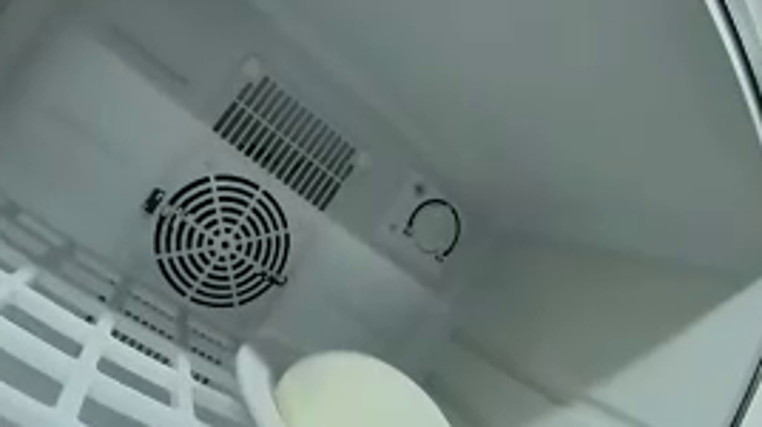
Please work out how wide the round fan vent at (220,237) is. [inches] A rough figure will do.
3 inches

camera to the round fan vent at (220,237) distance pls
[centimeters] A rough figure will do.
25 centimeters

